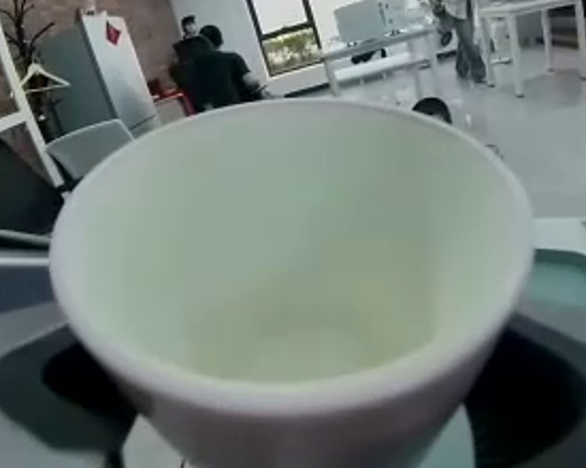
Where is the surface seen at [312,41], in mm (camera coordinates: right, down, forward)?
(291, -2846, 4213)

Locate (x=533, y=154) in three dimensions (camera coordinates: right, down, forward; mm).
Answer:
(1375, -373, 1550)

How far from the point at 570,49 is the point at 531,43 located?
75.5 cm

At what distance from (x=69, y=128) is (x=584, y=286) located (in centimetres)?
267.4

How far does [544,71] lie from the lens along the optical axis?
8.014ft

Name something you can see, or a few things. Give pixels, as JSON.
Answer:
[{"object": "cup", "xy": [293, 296]}]

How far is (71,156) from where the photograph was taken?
53.22 inches

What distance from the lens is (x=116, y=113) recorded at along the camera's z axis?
1913mm

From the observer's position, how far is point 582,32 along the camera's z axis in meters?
1.779

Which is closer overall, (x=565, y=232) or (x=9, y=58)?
(x=565, y=232)

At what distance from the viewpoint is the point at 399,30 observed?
1.684 metres

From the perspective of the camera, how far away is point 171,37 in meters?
3.821

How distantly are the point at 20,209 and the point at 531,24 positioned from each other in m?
5.527

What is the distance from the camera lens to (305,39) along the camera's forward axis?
418.9cm

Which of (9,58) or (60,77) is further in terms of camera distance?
(60,77)

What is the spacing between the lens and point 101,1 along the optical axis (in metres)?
2.428

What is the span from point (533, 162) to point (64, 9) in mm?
3694
